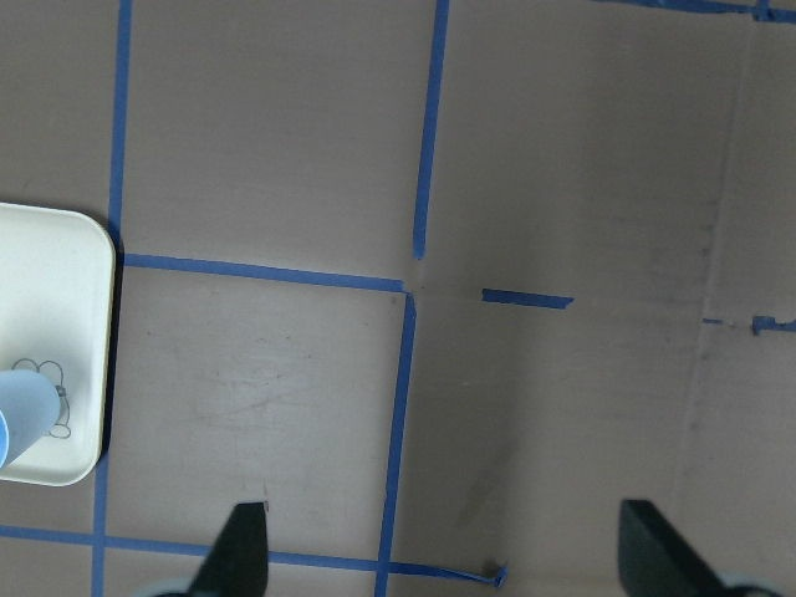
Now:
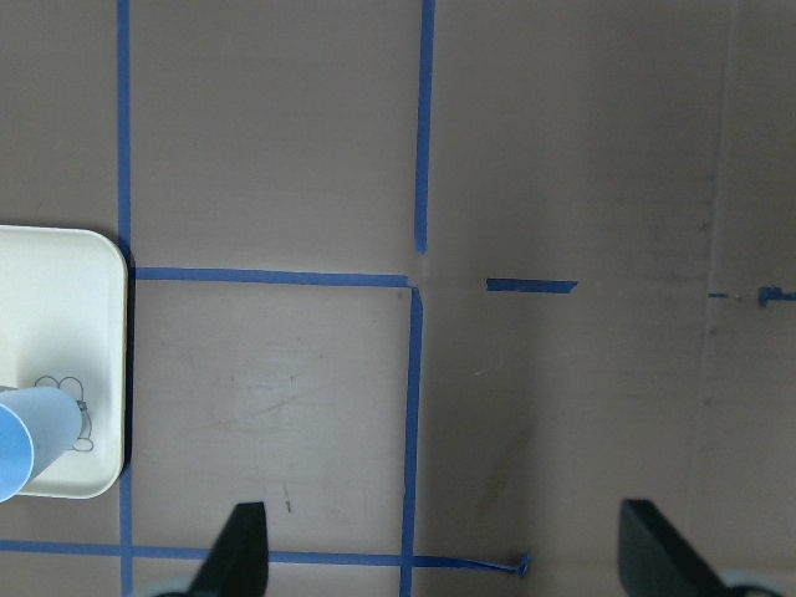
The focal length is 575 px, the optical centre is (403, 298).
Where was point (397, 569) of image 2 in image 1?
[373, 574]
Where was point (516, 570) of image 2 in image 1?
[492, 581]
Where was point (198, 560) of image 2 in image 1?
[177, 555]
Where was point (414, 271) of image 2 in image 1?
[410, 277]
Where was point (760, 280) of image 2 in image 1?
[755, 308]
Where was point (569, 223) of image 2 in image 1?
[569, 238]
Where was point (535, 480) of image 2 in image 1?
[517, 494]
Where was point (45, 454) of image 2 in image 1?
[21, 440]
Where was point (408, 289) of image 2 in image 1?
[402, 294]
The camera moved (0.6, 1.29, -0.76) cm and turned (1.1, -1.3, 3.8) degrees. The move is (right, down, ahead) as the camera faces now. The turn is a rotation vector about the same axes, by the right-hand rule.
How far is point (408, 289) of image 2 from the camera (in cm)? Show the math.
Match in image 1: (402, 294)
Lens distortion: small
With the camera's turn undone = (402, 294) rotated by (-1.1, 1.3, -3.8) degrees = (415, 305)
Disparity in y = 305 − 289 = 16 px
Pixels from centre = 305 − 298 = 7 px
Depth = (focal length × move down − pixels from centre × move ahead) ÷ disparity = (575 × 1.29 − 7 × (-0.76)) ÷ 16 = (741.75 − (-5.32)) ÷ 16 = 747.07 ÷ 16 = 46.7 cm
